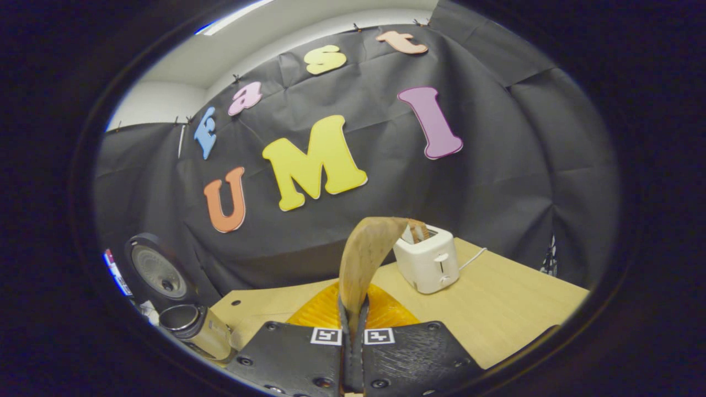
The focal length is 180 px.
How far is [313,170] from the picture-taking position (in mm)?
609

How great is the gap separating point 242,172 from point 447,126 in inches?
33.13

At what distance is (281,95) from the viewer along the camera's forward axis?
60.4cm

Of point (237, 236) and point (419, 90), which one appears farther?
point (237, 236)

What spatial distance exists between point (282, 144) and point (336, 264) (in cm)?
56.4

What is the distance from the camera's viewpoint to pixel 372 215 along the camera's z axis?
59.6cm

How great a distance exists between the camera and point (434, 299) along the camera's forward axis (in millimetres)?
379

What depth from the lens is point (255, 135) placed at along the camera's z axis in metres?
0.65

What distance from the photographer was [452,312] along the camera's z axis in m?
0.30

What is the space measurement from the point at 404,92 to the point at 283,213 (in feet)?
2.23

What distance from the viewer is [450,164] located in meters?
0.52

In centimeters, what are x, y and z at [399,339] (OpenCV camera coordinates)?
(2.2, 6.4, 6.0)

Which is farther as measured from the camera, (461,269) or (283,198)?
(283,198)

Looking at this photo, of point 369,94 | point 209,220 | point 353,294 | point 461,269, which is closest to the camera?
point 353,294

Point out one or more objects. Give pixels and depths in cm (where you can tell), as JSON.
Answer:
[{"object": "handle", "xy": [442, 258], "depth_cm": 37.3}, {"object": "cooker", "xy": [193, 328]}]

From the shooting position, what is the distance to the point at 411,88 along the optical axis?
47.7cm

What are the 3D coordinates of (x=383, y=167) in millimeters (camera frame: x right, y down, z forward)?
(102, -168, 556)

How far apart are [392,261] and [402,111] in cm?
61.9
